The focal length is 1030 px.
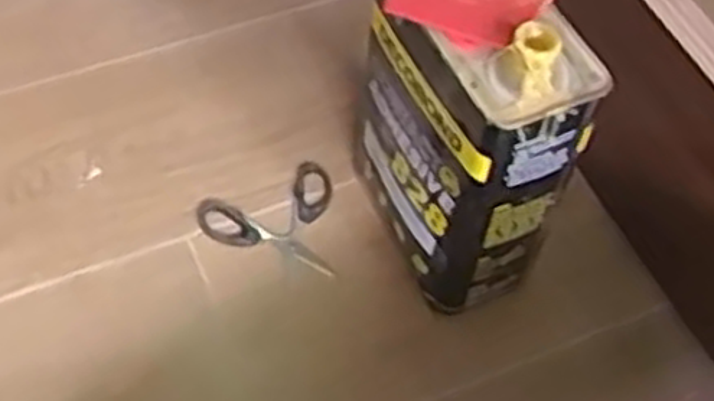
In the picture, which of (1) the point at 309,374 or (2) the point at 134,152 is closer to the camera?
(1) the point at 309,374

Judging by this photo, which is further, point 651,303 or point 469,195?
point 651,303

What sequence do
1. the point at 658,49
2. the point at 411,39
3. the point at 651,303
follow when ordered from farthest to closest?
1. the point at 651,303
2. the point at 658,49
3. the point at 411,39

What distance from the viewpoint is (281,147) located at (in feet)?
2.93

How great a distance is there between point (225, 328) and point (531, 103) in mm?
317

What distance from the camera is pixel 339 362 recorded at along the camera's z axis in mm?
787

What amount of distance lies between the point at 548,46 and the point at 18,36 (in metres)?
0.56

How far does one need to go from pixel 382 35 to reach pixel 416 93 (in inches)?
2.14

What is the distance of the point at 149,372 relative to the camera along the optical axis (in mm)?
785

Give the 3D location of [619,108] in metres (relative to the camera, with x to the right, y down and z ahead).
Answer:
(0.207, -0.072, 0.816)

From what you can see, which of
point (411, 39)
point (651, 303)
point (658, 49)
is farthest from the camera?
point (651, 303)

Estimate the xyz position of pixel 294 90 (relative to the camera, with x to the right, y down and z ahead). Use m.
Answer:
(-0.056, -0.100, 0.934)

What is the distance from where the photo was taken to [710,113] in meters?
0.71

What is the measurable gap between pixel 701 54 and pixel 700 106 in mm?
38

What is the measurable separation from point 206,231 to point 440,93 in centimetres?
27.3

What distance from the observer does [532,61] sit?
0.61m

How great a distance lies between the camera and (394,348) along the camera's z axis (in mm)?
789

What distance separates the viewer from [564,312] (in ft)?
2.67

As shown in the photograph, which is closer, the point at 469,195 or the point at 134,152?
the point at 469,195

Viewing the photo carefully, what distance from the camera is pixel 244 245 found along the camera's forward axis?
83.4 cm

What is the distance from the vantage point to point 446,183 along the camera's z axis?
2.270 feet

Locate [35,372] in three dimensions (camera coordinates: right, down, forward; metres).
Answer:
(-0.241, 0.129, 0.771)

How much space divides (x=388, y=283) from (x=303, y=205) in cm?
9.9
